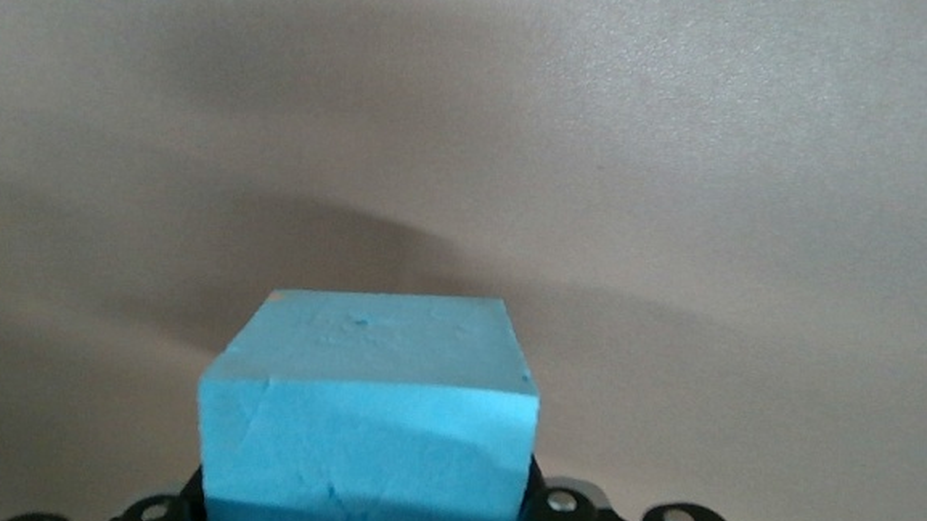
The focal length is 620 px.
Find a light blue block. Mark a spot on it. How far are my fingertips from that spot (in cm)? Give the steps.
Where the fingertips would meet: pixel (375, 438), depth ≈ 16.4 cm
Light blue block: pixel (368, 422), depth ≈ 10.9 cm
Ahead = object depth - fingertip depth = 10.9 - 16.4 = -5.5 cm
Right of the fingertips ≈ 0.2 cm
Down from the fingertips ≈ -2.3 cm
Straight-line distance = sqrt(ahead^2 + right^2 + down^2) = sqrt((-5.5)^2 + 0.2^2 + (-2.3)^2) = 6.0 cm
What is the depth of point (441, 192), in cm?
21.3
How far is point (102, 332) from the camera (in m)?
0.240
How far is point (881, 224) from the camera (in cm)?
20.2
